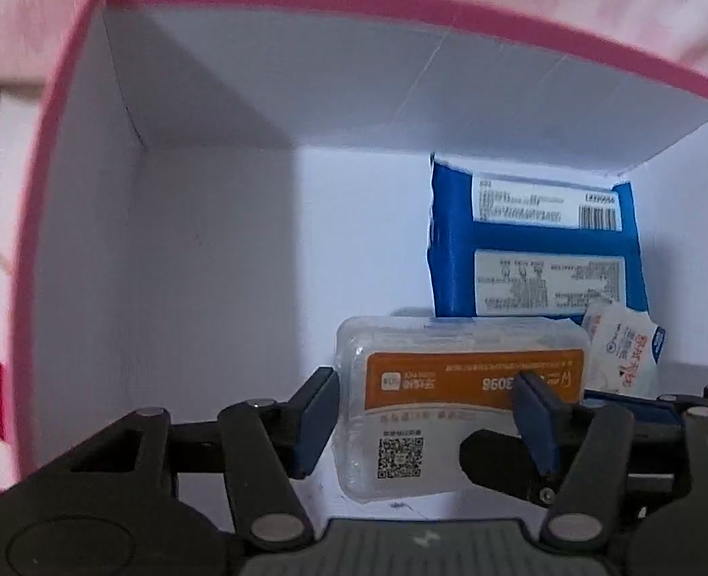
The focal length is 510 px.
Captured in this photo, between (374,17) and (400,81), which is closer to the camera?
(374,17)

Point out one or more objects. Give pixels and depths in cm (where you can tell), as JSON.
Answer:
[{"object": "clear floss case", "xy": [459, 407]}, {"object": "pink box", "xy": [66, 170]}, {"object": "blue wipes pack", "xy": [534, 251], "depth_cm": 24.2}]

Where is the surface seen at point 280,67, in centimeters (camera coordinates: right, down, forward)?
(-3.0, -8.5, 18.1)

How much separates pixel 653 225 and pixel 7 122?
14.35 inches

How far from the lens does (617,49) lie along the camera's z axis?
0.524ft

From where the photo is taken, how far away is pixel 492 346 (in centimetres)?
14.6

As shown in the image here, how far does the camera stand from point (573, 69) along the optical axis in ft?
0.572

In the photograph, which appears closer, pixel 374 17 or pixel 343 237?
pixel 374 17

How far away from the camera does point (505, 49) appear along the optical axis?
16.7cm

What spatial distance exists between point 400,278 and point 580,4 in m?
0.152

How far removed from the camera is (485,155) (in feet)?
0.804

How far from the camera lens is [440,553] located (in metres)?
0.056

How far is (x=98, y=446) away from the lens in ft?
0.271

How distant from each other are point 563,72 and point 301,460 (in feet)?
0.565

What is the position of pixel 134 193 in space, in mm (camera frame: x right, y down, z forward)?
(-99, -41, 208)

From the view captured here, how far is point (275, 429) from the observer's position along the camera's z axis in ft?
0.342

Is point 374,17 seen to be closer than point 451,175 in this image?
Yes

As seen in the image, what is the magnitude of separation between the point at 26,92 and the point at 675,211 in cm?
36.5
